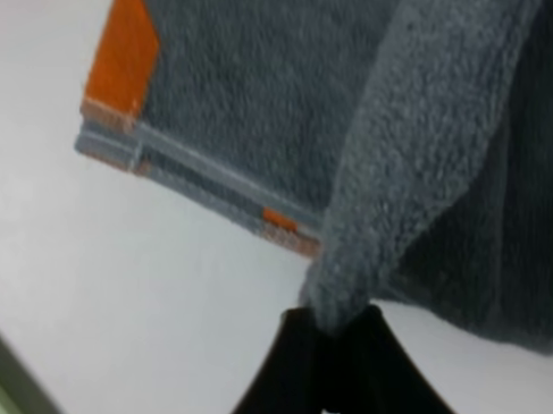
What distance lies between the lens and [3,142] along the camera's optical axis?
9.60 inches

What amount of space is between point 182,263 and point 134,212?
0.97 inches

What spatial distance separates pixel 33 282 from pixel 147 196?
1.98 inches

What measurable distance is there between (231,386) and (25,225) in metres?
0.092

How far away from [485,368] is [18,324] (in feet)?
0.549

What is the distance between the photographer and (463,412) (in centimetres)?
25.3

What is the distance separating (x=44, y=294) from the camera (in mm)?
250

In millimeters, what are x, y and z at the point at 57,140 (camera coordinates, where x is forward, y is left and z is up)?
(244, 76, 23)

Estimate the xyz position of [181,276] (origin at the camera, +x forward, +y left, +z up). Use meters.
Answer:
(0.248, 0.034, -0.025)

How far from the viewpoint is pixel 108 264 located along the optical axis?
24.8 centimetres

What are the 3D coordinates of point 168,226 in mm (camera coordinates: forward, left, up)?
(246, 38, -7)

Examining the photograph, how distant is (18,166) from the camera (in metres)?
0.245

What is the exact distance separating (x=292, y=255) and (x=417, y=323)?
51 millimetres

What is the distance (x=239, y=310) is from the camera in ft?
0.819

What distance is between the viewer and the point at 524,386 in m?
0.251

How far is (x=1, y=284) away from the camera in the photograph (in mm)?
249

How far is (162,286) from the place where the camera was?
0.249m
